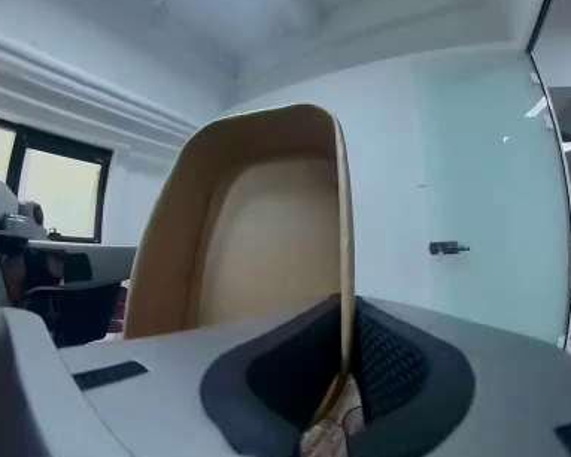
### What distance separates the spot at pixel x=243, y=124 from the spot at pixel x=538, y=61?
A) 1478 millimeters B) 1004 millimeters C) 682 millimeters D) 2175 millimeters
D

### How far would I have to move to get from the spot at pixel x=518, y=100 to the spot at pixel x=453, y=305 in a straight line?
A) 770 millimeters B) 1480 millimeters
B

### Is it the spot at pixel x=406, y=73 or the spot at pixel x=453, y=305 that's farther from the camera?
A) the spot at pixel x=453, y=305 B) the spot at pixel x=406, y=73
B

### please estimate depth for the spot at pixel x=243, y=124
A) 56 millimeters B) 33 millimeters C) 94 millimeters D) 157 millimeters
D

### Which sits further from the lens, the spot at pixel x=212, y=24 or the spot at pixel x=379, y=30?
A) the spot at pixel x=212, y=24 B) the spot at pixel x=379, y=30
A

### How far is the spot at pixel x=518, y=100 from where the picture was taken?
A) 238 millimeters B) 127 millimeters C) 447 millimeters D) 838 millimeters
D

